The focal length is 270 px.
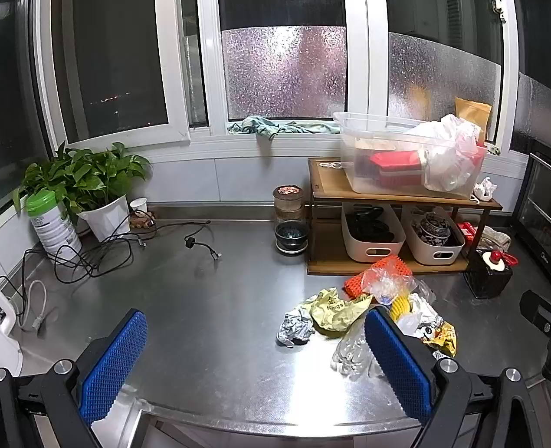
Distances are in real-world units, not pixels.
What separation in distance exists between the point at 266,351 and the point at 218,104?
589 mm

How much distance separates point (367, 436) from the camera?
0.947 feet

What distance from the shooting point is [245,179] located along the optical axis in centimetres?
74.0

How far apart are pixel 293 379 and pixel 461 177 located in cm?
51.4

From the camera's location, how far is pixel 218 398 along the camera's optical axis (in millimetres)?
344

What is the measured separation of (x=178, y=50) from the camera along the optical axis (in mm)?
541

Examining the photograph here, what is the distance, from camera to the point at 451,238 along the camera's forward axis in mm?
575

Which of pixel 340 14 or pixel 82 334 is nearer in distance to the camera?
pixel 82 334

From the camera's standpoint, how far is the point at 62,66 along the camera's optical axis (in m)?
0.536

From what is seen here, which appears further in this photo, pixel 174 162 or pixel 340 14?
pixel 174 162

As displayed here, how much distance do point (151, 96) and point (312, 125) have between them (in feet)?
1.457

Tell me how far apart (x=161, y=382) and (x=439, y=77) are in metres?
0.968

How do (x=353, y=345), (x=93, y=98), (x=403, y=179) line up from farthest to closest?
1. (x=93, y=98)
2. (x=403, y=179)
3. (x=353, y=345)

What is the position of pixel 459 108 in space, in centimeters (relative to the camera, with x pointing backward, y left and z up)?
(-51.9, -47.4, 29.8)

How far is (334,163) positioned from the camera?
0.640 m

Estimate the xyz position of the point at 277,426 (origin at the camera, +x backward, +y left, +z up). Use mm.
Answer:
(-306, -8, -292)

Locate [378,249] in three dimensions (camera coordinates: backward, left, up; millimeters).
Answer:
(-570, -232, -55)

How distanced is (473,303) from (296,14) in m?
0.810

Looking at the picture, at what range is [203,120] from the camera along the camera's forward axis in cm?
67.1

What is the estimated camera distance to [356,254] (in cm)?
59.1

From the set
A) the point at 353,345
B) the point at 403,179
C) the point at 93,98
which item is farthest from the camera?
the point at 93,98

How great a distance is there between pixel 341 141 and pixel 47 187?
0.793 meters

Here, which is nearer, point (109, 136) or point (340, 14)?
point (340, 14)
